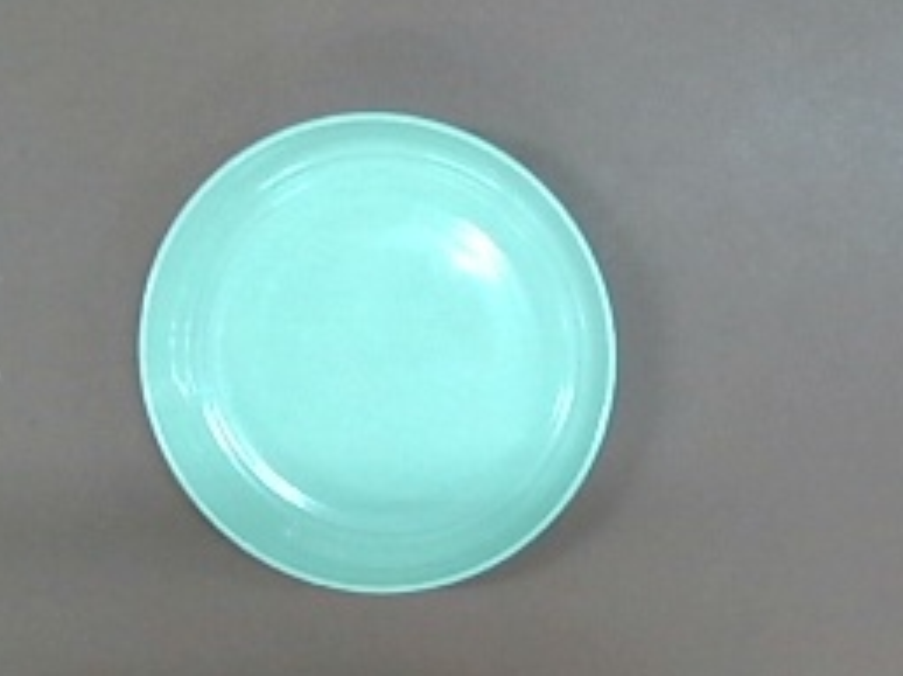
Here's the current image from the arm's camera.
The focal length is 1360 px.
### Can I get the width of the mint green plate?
19.7 centimeters

